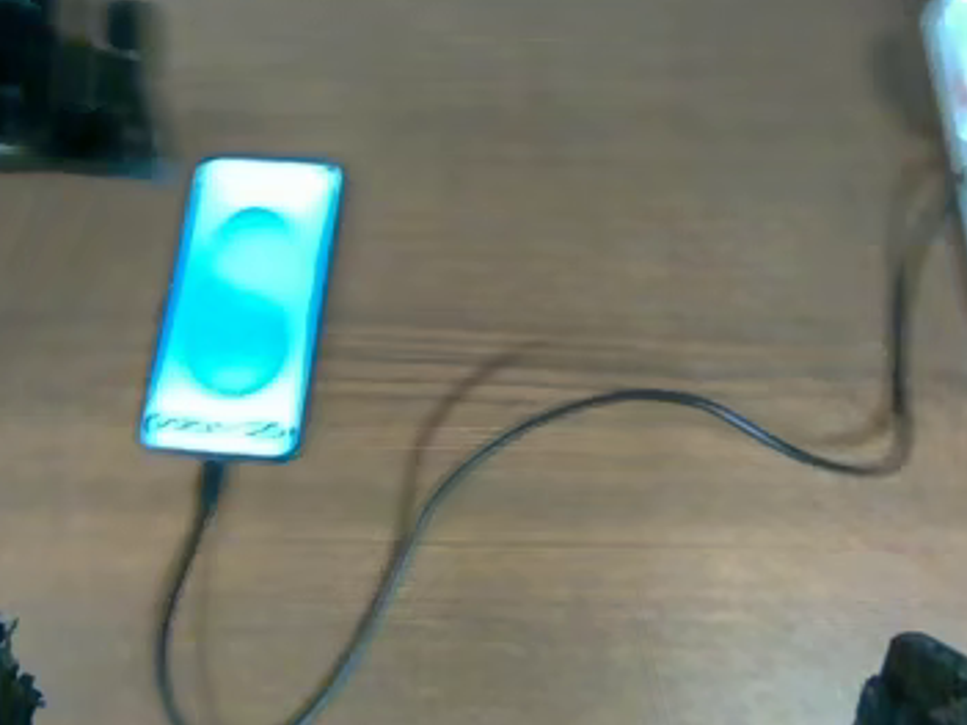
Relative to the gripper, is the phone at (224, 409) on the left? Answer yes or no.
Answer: yes
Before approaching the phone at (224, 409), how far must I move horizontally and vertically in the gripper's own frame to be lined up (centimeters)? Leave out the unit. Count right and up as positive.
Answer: -11.1, -13.6
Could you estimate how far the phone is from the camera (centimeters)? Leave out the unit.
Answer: 42.8
